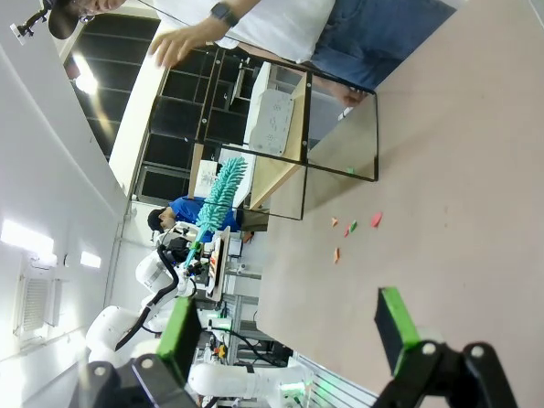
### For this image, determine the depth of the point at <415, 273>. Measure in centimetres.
44.8 cm

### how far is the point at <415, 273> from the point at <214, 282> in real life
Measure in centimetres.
223.0 cm

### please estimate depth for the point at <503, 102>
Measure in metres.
0.324 m

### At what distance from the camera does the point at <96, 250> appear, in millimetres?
4227 mm

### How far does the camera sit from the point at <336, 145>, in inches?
32.6 in

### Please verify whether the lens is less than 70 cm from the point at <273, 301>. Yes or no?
no

